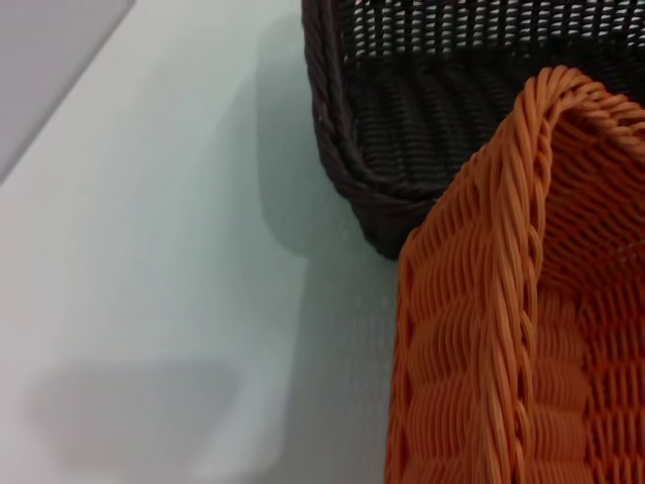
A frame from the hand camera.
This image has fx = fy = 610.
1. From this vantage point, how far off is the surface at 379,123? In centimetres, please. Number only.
43.9
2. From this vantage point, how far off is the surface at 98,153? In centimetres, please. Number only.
42.7
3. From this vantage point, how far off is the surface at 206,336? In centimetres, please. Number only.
36.7
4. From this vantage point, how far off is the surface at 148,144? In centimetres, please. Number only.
43.0
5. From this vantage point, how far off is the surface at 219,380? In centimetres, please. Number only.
35.6
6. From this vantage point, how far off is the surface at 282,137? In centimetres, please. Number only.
43.5
